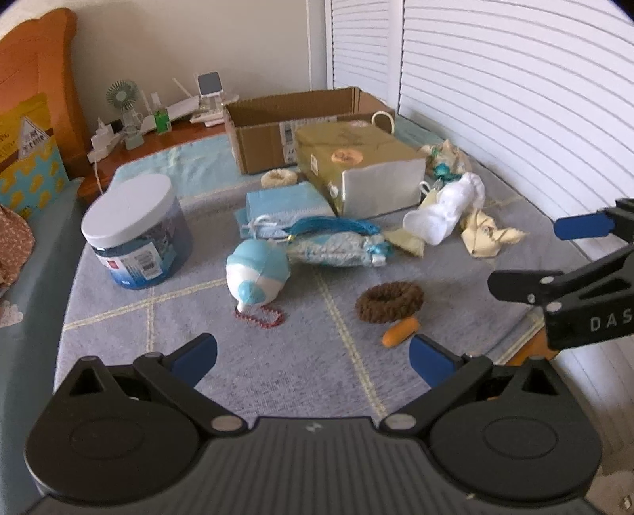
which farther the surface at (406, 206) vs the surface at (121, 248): The surface at (406, 206)
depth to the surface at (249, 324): 216 millimetres
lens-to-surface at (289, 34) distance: 787 millimetres
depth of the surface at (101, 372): 70 millimetres
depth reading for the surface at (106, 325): 218 millimetres
